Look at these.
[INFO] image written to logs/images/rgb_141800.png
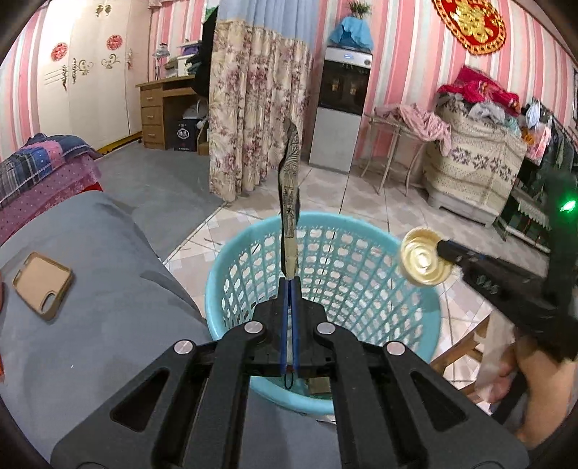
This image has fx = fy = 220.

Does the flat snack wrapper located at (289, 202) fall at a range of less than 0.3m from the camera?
yes

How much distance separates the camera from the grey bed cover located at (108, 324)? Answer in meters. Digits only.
0.14

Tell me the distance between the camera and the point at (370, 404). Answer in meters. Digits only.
0.04

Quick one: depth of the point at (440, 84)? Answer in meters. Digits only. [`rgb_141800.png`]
1.28

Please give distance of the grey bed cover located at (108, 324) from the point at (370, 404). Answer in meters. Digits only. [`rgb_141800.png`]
0.22

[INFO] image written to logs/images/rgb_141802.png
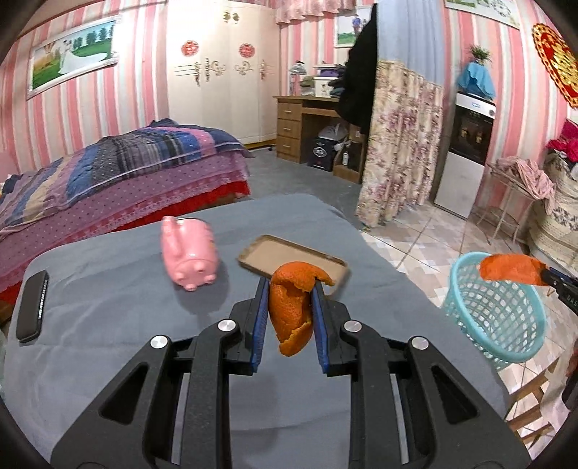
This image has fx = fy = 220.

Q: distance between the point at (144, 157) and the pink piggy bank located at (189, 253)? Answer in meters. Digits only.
0.95

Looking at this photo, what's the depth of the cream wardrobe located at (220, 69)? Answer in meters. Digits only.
2.03

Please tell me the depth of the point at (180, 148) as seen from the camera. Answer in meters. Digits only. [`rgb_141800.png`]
1.89

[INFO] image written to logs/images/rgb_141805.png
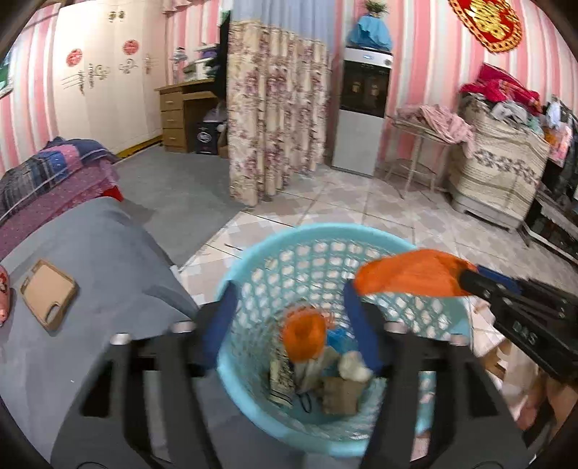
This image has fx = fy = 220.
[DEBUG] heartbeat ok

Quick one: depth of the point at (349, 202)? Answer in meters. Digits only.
1.34

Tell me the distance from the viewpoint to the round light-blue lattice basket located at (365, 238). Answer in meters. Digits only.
0.28

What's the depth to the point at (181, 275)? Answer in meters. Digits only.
0.83

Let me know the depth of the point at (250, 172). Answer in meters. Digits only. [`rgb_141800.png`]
1.19

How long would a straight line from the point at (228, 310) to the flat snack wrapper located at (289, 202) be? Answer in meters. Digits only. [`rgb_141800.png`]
0.15

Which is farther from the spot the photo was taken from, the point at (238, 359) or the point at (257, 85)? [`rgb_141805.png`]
point at (257, 85)

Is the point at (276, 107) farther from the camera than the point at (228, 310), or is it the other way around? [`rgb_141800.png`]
point at (276, 107)

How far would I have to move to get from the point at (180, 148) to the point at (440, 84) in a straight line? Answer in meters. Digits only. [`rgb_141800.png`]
2.48

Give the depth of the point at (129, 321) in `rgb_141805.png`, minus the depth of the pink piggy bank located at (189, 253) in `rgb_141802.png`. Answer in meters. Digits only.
-0.09

